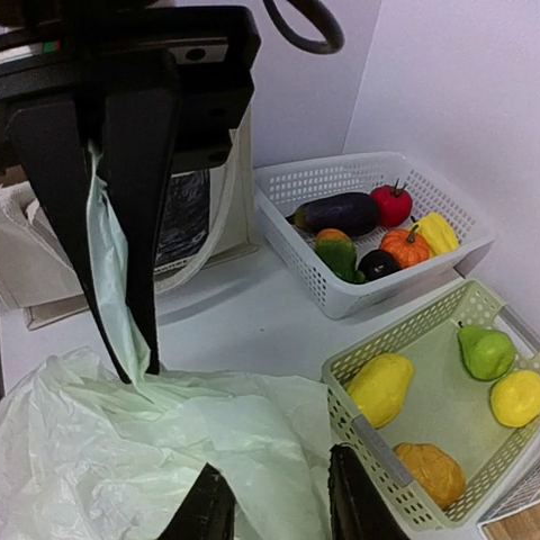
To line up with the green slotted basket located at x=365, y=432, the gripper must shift right.
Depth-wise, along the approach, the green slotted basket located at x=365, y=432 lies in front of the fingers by 16 cm.
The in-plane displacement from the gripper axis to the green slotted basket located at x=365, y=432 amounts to 8 cm to the right and 19 cm down.
